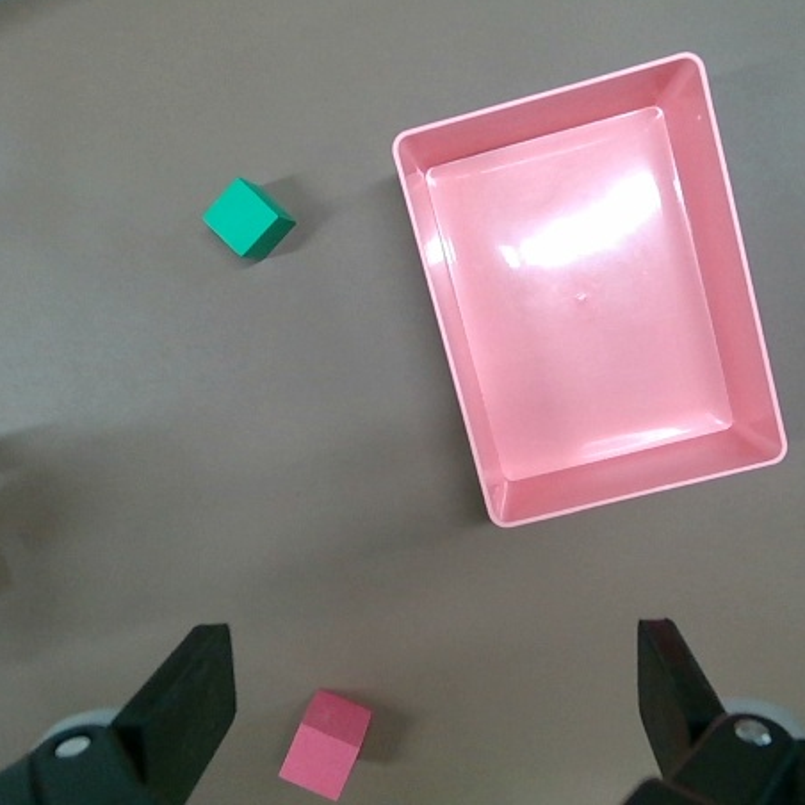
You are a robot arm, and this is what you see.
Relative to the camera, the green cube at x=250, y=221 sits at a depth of 59 centimeters.
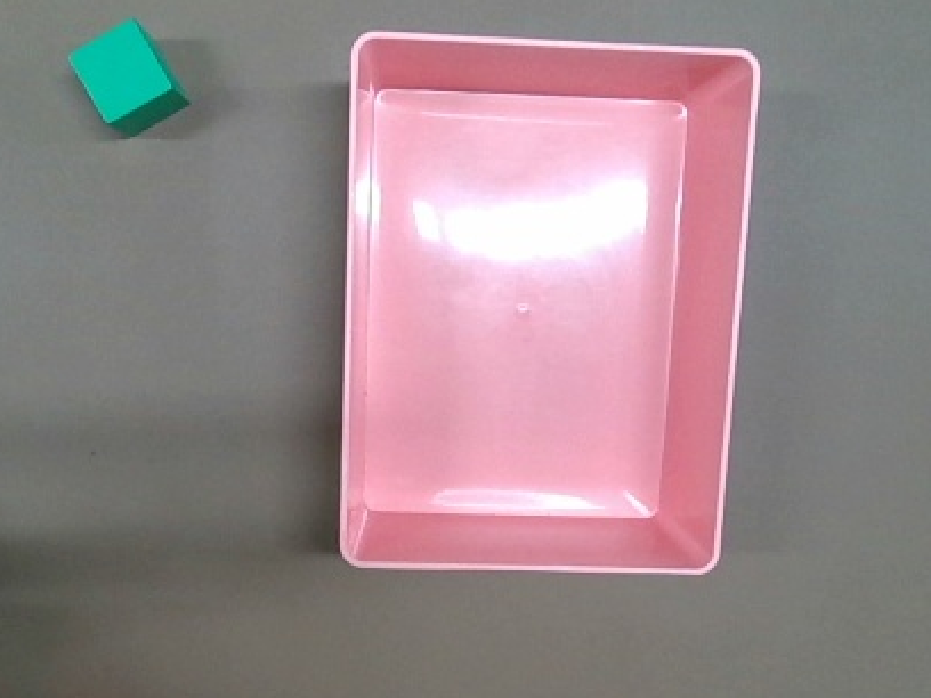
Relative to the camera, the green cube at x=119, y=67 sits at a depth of 55 centimeters.
